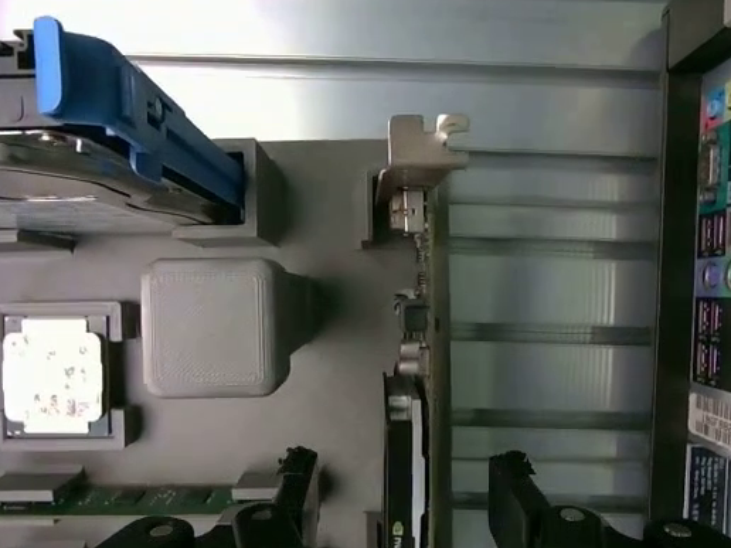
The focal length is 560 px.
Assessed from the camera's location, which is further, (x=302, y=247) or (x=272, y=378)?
(x=302, y=247)

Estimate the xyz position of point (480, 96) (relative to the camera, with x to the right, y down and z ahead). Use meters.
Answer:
(0.053, -0.081, 0.258)

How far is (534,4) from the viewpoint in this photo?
25.8 centimetres

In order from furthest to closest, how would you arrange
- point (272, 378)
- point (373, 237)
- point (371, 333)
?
1. point (371, 333)
2. point (373, 237)
3. point (272, 378)

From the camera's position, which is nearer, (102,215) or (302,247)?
(102,215)

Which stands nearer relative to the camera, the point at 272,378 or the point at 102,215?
the point at 272,378

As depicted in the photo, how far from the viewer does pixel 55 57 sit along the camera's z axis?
9.5cm

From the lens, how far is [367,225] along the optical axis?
0.702 feet

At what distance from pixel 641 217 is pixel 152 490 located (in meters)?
0.253

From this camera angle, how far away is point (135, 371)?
253mm

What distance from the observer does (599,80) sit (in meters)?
0.256

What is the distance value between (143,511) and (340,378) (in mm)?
99

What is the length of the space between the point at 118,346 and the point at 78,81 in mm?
178

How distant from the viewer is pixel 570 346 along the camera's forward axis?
255 mm

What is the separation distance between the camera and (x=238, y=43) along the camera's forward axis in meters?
0.263

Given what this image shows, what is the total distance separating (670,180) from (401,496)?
175 mm

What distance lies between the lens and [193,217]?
0.198 meters

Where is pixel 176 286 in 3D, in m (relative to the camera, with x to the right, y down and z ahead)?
(-0.038, 0.003, 0.113)

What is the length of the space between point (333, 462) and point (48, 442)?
4.93 inches

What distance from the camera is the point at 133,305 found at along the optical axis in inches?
9.97

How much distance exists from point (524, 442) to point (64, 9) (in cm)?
29.6

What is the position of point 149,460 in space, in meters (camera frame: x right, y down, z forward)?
(-0.099, 0.086, 0.252)

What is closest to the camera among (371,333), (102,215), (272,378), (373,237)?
(272,378)
